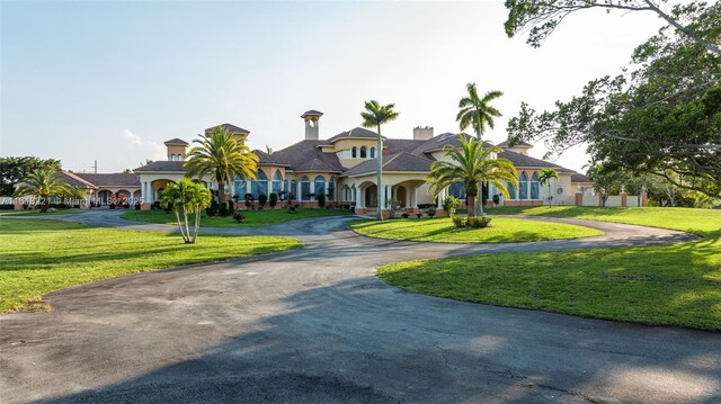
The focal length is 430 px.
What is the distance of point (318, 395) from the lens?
5.21 m

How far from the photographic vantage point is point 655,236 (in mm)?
24172

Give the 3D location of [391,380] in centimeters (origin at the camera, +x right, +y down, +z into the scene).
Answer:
(40, 233, 562)

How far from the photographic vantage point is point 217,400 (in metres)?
5.11

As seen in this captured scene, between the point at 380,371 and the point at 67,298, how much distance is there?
29.5ft

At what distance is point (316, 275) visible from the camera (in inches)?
548

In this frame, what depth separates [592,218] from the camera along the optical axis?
116 feet

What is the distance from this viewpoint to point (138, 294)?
37.2 feet

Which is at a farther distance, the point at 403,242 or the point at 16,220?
the point at 16,220

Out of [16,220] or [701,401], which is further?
[16,220]

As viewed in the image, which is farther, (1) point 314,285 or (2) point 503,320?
(1) point 314,285

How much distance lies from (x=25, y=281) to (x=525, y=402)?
13.7 m

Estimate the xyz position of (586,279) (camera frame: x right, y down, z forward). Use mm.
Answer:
(6255, 2153, 11977)

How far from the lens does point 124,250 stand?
19.9 m

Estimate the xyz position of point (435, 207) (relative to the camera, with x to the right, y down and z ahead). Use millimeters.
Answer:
(7124, 536, 41125)

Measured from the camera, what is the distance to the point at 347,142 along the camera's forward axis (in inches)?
2071

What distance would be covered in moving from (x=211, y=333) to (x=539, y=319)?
6.29 meters

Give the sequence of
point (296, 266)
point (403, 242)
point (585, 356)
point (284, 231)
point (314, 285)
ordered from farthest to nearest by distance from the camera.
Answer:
point (284, 231) → point (403, 242) → point (296, 266) → point (314, 285) → point (585, 356)

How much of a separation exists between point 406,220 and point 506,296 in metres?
25.3

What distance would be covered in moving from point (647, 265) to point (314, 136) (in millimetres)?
51005

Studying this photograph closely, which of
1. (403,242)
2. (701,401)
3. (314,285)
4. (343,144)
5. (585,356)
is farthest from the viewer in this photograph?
(343,144)

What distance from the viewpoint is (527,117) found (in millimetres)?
18609

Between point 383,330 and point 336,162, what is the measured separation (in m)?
45.8
